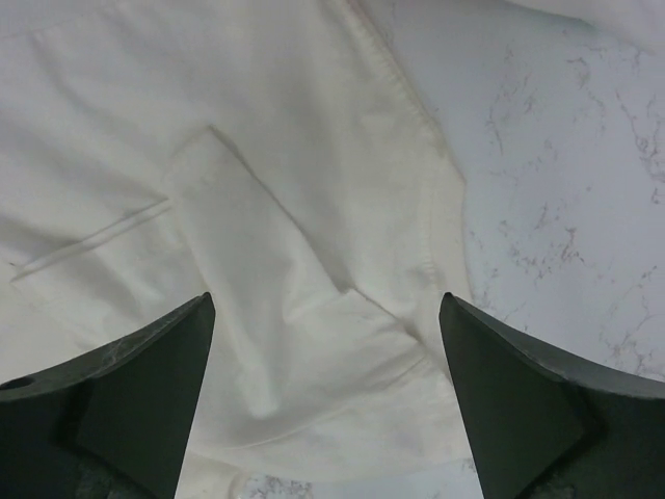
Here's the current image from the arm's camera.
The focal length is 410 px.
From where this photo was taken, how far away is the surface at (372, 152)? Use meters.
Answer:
The surface at (372, 152) sits about 0.240 meters away.
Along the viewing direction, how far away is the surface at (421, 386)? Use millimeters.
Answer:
Depth: 287 millimeters.
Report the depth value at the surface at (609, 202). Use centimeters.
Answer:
That's 28.2 centimeters.
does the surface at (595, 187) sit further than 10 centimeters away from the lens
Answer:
yes
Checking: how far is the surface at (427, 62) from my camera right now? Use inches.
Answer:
Estimated at 9.2 inches.
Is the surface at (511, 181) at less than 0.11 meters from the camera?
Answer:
no
